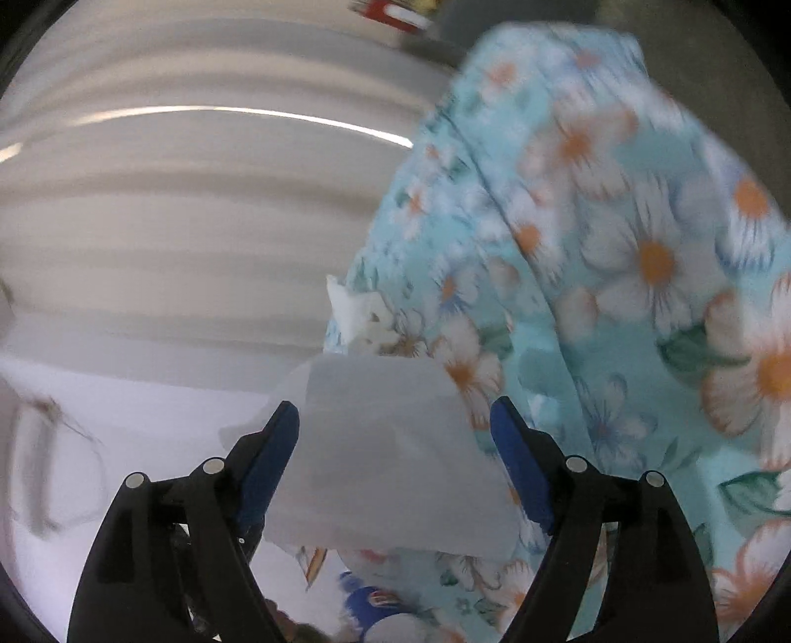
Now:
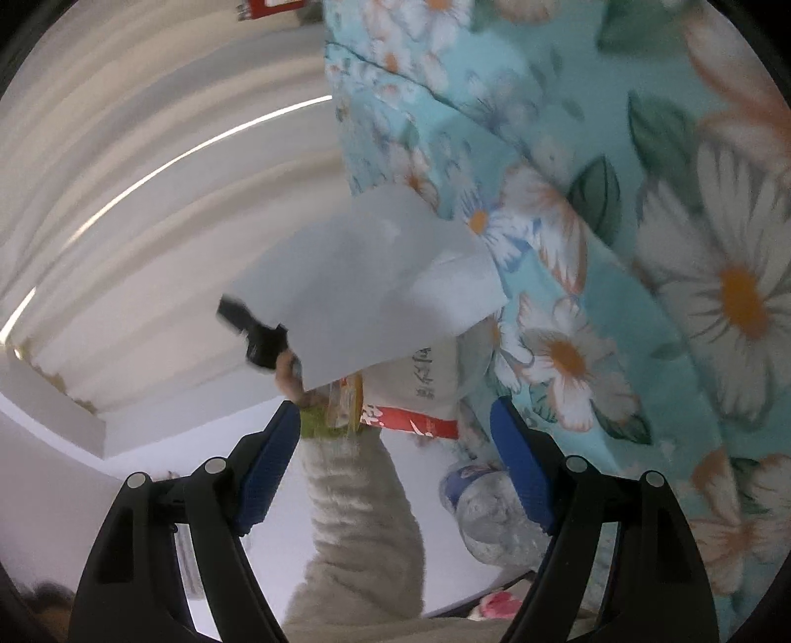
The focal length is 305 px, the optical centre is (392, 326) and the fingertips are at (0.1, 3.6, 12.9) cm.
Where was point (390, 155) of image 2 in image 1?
[451, 322]
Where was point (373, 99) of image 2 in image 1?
[473, 251]
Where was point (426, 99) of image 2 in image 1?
[548, 329]
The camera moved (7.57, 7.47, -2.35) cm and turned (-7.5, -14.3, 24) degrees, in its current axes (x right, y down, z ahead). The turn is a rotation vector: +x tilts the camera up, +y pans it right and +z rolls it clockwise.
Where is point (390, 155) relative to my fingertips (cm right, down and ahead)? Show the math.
Match in image 1: (451, 322)
Lens distortion: significant, but it mostly cancels in the depth
With the camera's turn undone = (451, 322) rotated by (7.5, 14.3, -24) degrees = (519, 238)
Parallax in x = 519 - 390 = 129 px
Pixels from centre = 519 - 392 = 127 px
Depth = (focal length * move right - pixels from centre * move ahead) / parallax = (305 * 7.57 - 127 * (-2.35)) / 129 = (2308.85 - (-298.45)) / 129 = 2607.3 / 129 = 20.2 cm
Right of the camera: about -0.2 cm
Down from the camera: about -12.8 cm
From the fingertips = (right, down, depth) - fingertips = (-0.2, -12.8, 20.2) - (0.1, 3.6, 12.9) = (-0.3, -16.4, 7.3) cm
If I closed now, would that point be between the fingertips? no
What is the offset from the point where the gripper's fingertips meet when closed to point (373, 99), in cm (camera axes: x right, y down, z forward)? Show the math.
Match in image 1: (473, 251)
Lens distortion: significant, but it mostly cancels in the depth
With the camera's turn undone = (473, 251) rotated by (7.5, 14.3, -24) degrees = (512, 151)
Parallax in x = 512 - 373 = 139 px
Pixels from centre = 512 - 392 = 120 px
Depth = (focal length * move right - pixels from centre * move ahead) / parallax = (305 * 7.57 - 120 * (-2.35)) / 139 = (2308.85 - (-282)) / 139 = 2590.85 / 139 = 18.6 cm
Right of the camera: about -1.5 cm
Down from the camera: about -17.5 cm
From the fingertips = (right, down, depth) - fingertips = (-1.5, -17.5, 18.6) - (0.1, 3.6, 12.9) = (-1.6, -21.1, 5.7) cm
If I closed now, would that point be between the fingertips? no
